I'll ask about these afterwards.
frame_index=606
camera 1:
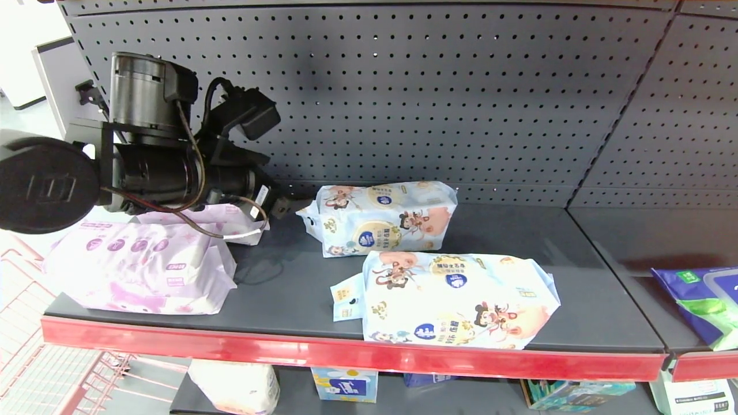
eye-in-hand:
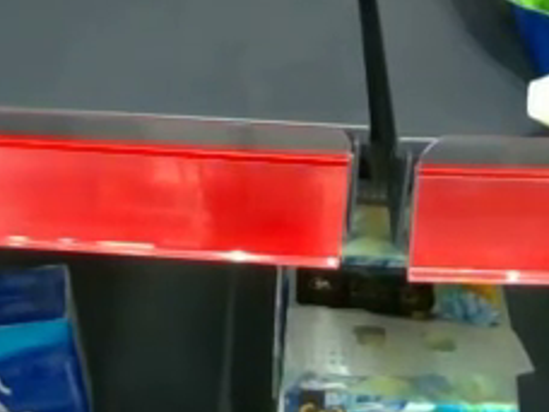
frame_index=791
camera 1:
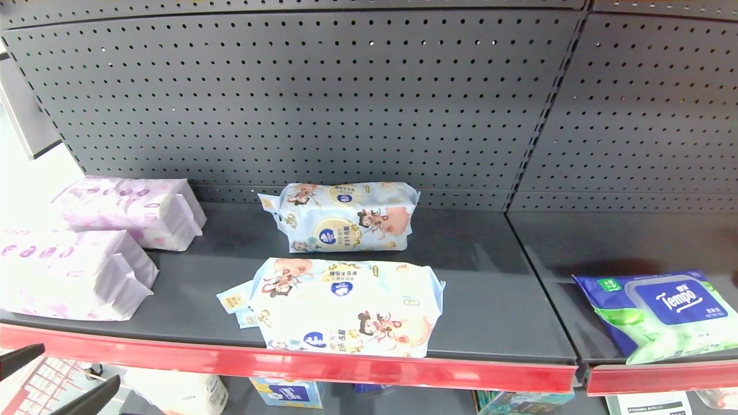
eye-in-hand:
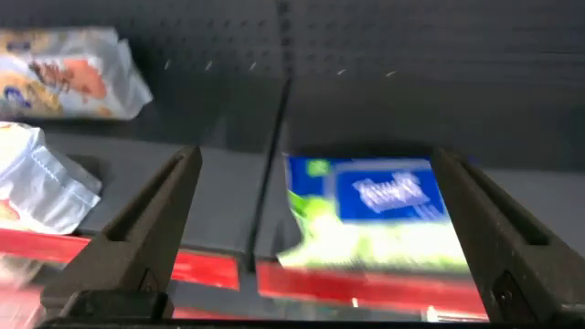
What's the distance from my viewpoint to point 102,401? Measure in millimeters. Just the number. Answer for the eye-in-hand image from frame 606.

633

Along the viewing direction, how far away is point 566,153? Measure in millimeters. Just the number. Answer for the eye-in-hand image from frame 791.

354

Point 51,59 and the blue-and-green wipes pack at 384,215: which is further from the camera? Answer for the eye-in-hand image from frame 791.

point 51,59

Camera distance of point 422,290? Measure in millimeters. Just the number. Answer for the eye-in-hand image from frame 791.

276

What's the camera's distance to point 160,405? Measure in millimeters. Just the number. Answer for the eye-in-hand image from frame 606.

633

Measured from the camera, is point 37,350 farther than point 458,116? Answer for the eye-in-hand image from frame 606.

Yes.

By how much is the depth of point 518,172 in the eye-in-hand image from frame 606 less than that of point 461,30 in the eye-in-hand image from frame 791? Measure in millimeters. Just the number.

116

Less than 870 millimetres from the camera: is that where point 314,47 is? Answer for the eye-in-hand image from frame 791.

Yes.

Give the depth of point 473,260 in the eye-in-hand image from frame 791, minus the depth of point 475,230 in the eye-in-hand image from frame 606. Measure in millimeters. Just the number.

-155

